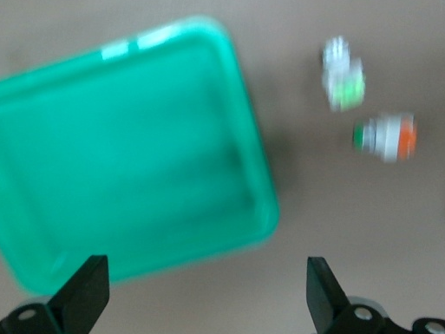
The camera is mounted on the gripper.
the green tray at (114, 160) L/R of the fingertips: Left.
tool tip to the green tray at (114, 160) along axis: 9in.
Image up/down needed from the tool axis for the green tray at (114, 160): Up.
